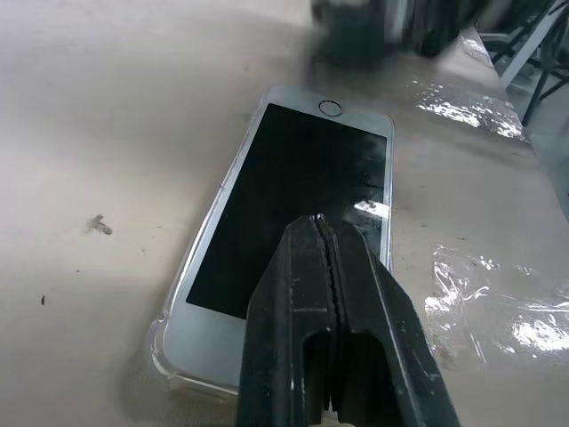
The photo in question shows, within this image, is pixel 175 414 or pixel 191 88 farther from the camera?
pixel 191 88

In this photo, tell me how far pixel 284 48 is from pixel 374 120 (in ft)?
0.268

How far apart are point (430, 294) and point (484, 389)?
30 millimetres

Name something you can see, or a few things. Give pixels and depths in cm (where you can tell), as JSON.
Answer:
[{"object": "clear plastic phone case", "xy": [164, 342]}, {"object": "white smartphone", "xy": [293, 196], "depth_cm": 12.1}]

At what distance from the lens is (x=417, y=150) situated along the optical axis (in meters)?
0.168

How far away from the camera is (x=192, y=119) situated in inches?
5.78

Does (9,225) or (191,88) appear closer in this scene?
(9,225)

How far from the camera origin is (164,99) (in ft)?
0.496

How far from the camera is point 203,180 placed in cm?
12.7

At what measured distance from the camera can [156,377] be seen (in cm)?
8.2

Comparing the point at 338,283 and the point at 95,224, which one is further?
the point at 95,224

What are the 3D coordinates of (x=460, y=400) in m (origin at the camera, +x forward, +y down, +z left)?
(0.094, 0.051, -0.048)

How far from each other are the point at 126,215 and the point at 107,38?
0.381 feet

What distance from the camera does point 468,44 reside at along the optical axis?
27.9 cm

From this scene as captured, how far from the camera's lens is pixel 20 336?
0.269 ft

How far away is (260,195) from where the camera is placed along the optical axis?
0.389 ft

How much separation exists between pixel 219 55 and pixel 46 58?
0.079 m

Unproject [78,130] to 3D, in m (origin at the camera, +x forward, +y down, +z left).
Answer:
(0.130, -0.032, 0.077)
